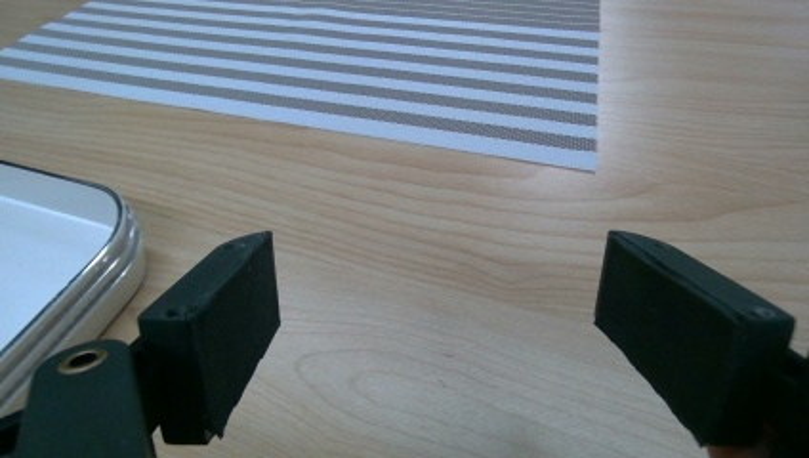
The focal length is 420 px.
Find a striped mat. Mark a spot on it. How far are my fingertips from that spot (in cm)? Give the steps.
Where the fingertips would meet: pixel (436, 252), depth ≈ 11.2 cm
Striped mat: pixel (382, 77), depth ≈ 27.2 cm
Ahead = object depth − fingertip depth = 27.2 − 11.2 = 16.0 cm
Right of the fingertips ≈ -2.3 cm
Down from the fingertips ≈ -10.6 cm
Total distance = √(ahead² + right² + down²) = √(16.0² + (-2.3)² + (-10.6)²) = 19.3 cm
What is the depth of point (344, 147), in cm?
22.7
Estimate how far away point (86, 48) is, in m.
0.323
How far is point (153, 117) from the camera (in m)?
0.258
